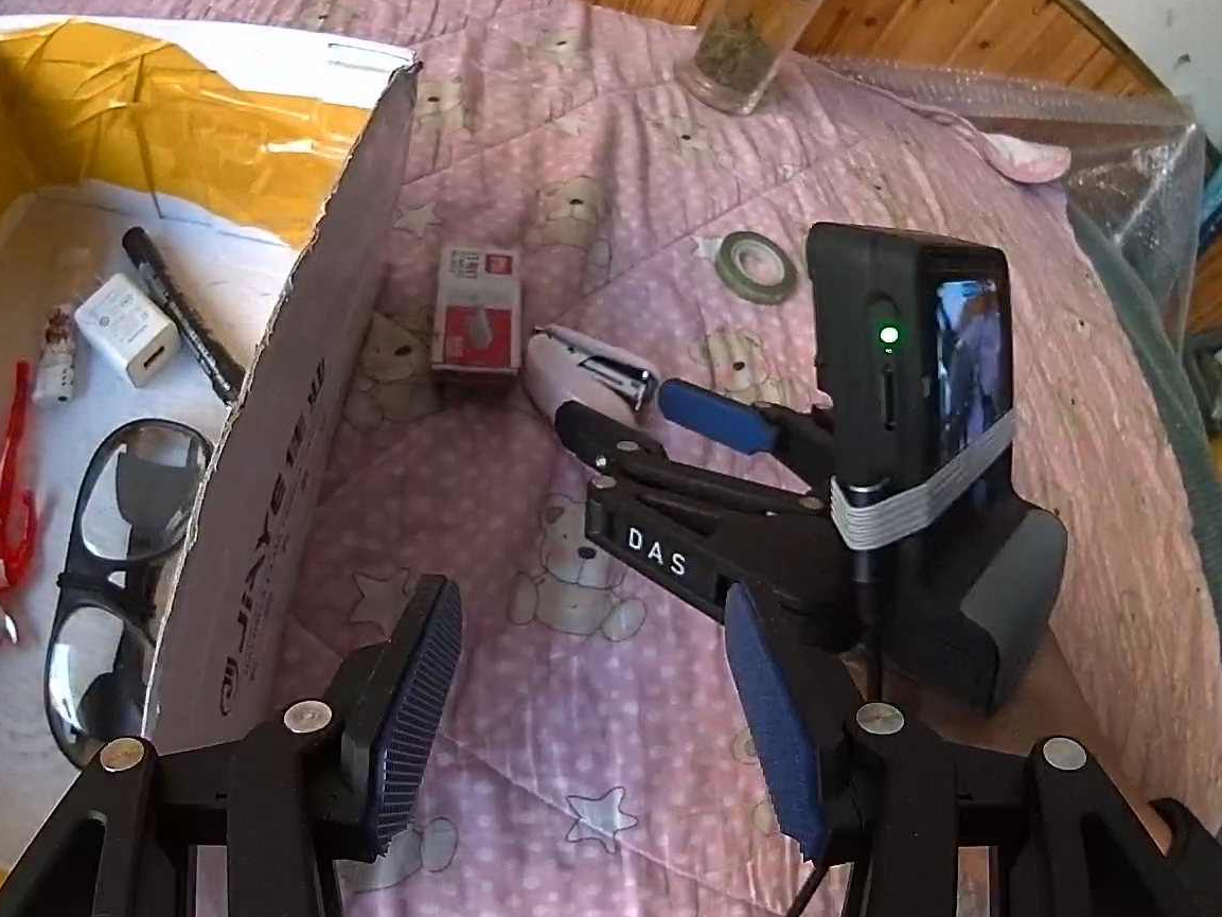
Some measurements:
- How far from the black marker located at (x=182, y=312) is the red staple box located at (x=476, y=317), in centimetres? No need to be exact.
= 13
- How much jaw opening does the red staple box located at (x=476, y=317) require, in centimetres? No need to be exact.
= 4
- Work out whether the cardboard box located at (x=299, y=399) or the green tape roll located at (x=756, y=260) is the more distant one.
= green tape roll
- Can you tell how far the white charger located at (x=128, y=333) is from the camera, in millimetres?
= 220
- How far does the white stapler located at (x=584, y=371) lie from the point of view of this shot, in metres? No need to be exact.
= 0.28
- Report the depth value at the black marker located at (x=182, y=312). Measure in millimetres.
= 239
